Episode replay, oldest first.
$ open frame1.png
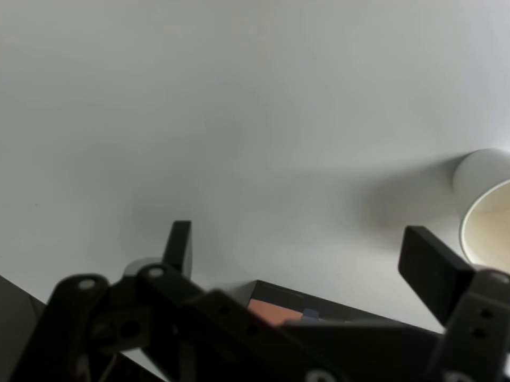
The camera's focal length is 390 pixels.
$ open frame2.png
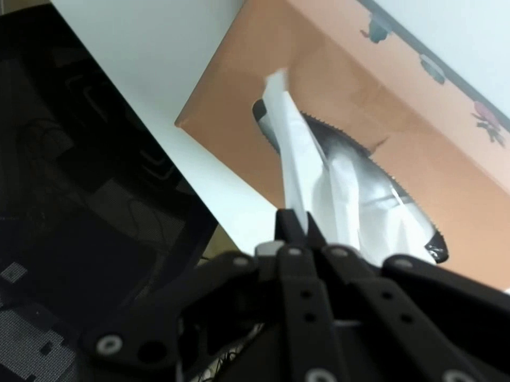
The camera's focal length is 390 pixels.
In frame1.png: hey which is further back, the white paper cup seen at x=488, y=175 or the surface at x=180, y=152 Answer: The surface at x=180, y=152
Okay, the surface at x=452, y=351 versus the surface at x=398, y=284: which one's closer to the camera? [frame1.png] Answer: The surface at x=452, y=351
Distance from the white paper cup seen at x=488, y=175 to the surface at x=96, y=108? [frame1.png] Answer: 39.0 cm
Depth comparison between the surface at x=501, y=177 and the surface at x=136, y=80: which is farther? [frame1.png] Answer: The surface at x=136, y=80
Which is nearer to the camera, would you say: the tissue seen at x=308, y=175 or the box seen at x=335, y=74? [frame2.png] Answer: The tissue
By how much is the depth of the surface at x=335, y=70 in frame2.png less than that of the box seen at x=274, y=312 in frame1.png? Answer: 21.0 cm
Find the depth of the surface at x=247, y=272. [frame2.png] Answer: 11.7 cm
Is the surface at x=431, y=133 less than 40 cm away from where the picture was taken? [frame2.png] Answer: Yes
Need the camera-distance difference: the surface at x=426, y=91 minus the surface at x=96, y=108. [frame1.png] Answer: -8.1 cm
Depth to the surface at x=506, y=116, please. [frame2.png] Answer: 31.3 cm
